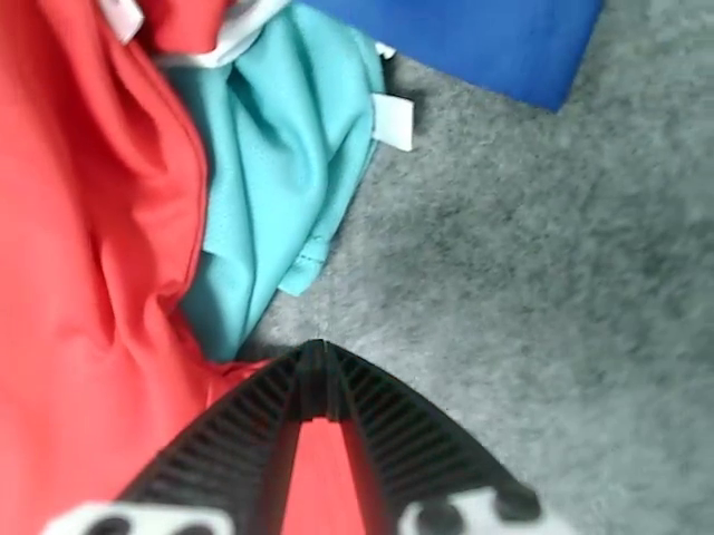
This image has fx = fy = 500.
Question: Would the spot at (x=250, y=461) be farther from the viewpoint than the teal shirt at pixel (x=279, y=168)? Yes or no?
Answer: No.

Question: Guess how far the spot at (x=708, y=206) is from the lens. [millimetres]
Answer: 139 millimetres.

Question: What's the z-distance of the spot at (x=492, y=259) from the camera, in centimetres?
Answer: 14.7 centimetres.

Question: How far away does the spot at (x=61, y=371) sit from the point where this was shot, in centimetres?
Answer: 14.4 centimetres.

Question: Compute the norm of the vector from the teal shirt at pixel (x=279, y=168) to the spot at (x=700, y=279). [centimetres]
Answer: 12.0 centimetres.

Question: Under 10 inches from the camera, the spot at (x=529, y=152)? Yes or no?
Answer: Yes.

